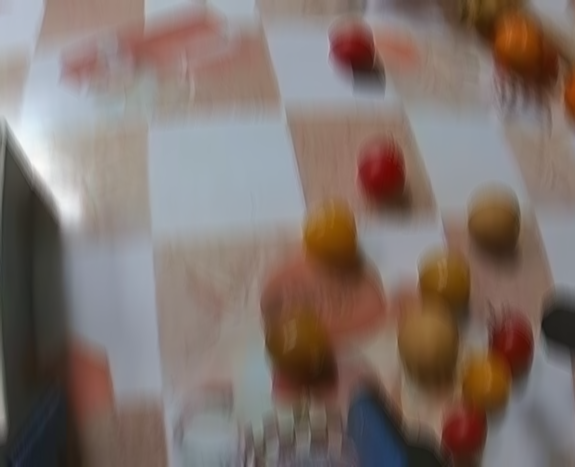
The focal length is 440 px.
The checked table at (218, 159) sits 19 centimeters from the camera.
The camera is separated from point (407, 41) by 25 centimeters.
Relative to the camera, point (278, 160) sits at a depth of 20 centimeters.
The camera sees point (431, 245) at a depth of 20 centimeters.
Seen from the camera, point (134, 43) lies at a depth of 22 centimeters.
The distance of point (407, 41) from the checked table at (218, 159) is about 15 centimeters.
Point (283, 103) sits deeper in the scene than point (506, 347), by 5 centimeters.
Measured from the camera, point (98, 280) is 16 centimeters away.
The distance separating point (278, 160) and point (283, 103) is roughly 3 centimeters.
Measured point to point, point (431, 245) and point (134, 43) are 19 centimeters apart.
